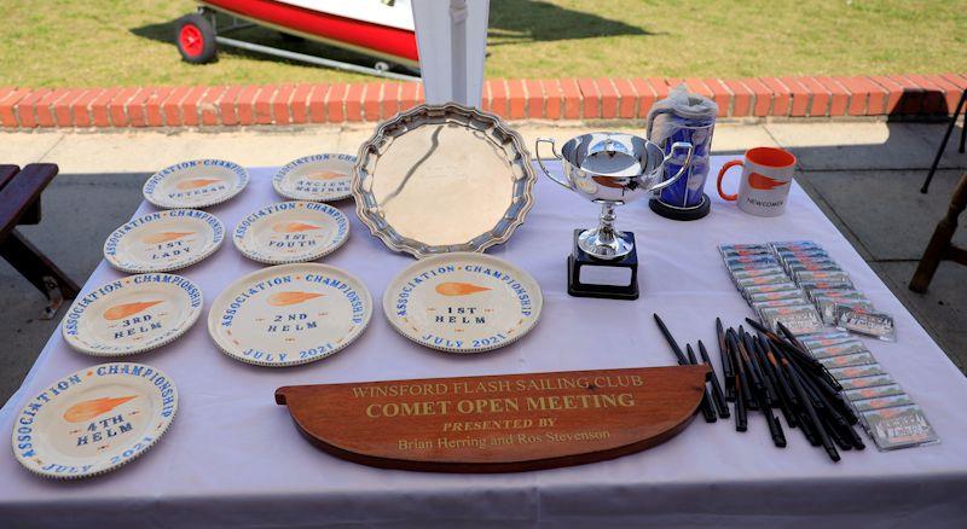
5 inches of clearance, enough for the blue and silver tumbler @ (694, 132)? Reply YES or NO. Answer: YES
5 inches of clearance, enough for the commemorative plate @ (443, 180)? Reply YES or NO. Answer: NO
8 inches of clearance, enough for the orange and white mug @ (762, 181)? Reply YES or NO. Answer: YES
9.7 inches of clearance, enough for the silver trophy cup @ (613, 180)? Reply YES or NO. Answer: YES
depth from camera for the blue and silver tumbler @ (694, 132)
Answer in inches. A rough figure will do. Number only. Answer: 47
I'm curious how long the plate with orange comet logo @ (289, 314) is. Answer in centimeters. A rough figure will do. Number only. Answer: 20
